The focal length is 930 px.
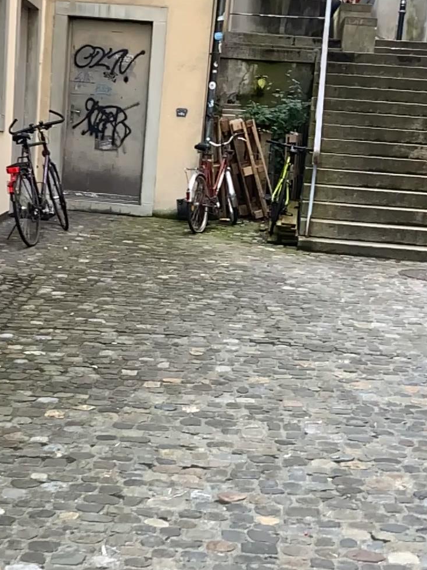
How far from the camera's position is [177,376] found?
492cm

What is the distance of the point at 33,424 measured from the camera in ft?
13.4

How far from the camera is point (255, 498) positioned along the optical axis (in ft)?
11.5

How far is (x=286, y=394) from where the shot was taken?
187 inches

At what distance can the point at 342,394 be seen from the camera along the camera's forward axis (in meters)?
4.80

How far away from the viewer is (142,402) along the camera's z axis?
14.7 feet

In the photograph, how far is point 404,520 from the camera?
342 centimetres
